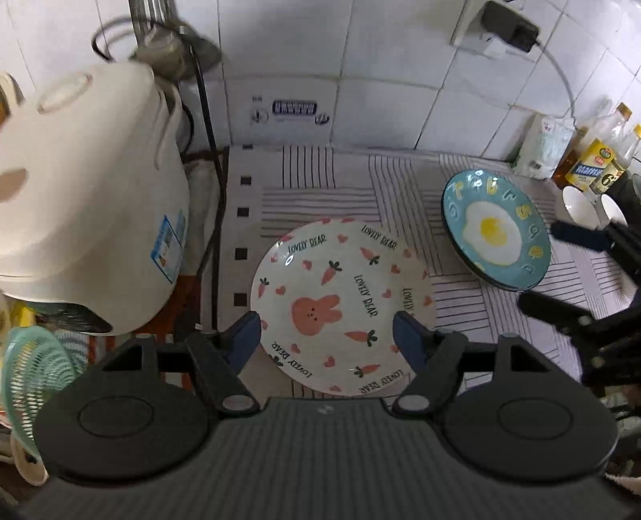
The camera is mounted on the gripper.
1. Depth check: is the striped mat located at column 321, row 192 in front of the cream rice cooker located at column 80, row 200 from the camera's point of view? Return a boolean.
false
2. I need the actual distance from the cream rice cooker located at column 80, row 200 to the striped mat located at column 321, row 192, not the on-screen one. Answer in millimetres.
324
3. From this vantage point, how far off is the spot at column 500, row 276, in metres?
0.365
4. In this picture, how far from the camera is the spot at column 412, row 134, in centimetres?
47.7
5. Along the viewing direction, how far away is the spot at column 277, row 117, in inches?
16.7
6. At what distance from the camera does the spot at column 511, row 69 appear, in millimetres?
347
